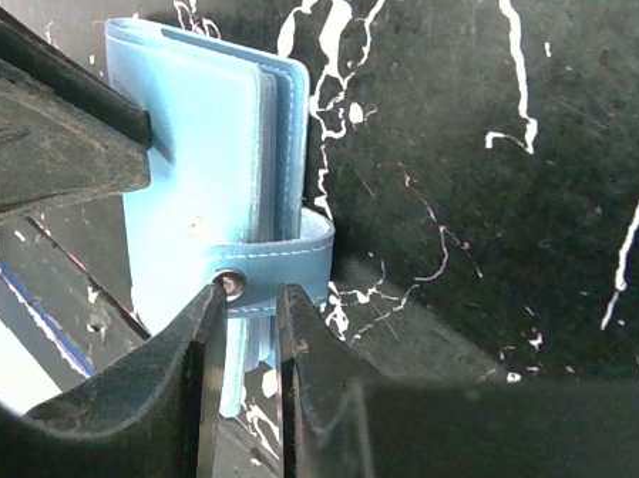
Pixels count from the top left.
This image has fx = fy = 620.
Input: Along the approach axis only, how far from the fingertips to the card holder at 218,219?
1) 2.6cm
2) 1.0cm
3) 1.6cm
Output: 1)
